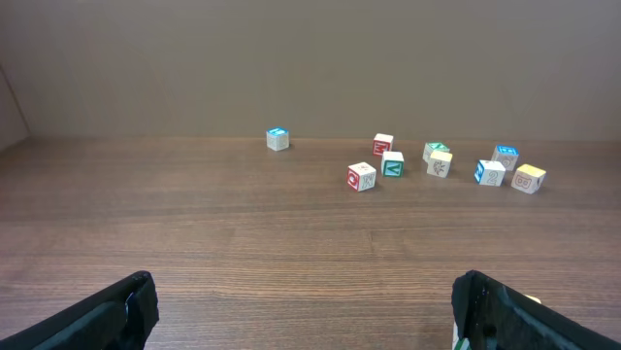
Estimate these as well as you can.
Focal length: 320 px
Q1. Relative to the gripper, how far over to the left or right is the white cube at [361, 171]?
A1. Right by 7.0 cm.

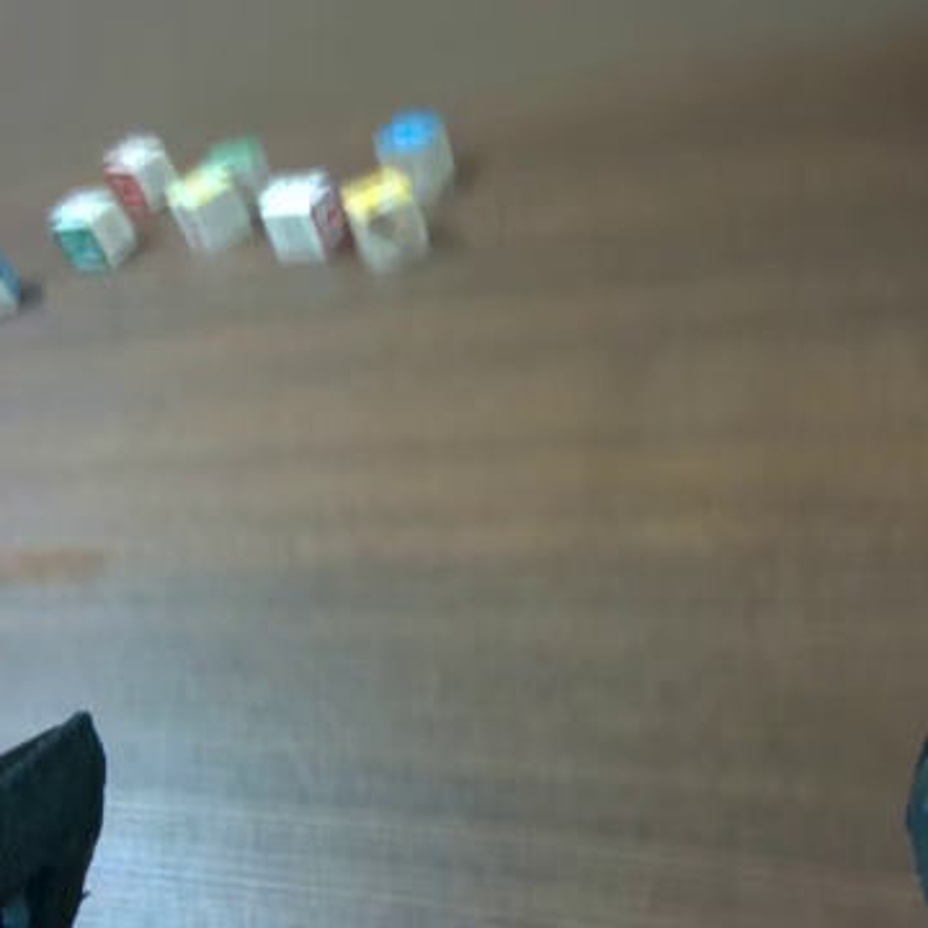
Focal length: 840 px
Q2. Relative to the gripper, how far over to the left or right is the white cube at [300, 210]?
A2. Left by 10.8 cm.

